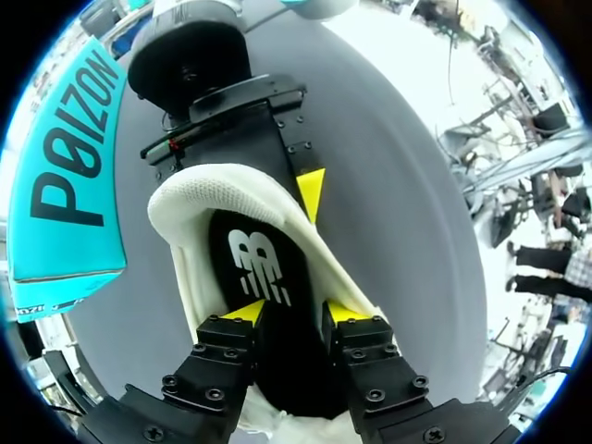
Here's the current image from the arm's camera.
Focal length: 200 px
> What is the distance between the camera and the spot at (191, 271)? Use a full sentence.
Along the camera's viewing axis, the spot at (191, 271) is 8.4 cm out.
> What is the distance between the camera and the spot at (157, 362)? Use a full sentence.
Along the camera's viewing axis, the spot at (157, 362) is 14.8 cm out.
> What is the distance between the camera and the spot at (424, 314)? Use a full sentence.
Along the camera's viewing axis, the spot at (424, 314) is 16.3 cm out.
> What is the distance between the camera and the spot at (325, 222)? Use a full sentence.
Along the camera's viewing axis, the spot at (325, 222) is 16.8 cm out.
> What is the distance between the camera and the spot at (394, 253)? Use a full sentence.
Along the camera's viewing axis, the spot at (394, 253) is 16.8 cm out.
> What is the distance between the camera and the spot at (417, 360)? Use a full sentence.
Along the camera's viewing axis, the spot at (417, 360) is 15.8 cm out.
> Depth to the spot at (410, 357), please. Use a full sentence.
Along the camera's viewing axis, the spot at (410, 357) is 15.8 cm out.
> Compute the norm of the vector from the spot at (394, 253) to the spot at (410, 357). Use a full sentence.
From the spot at (394, 253) to the spot at (410, 357) it is 12.9 cm.
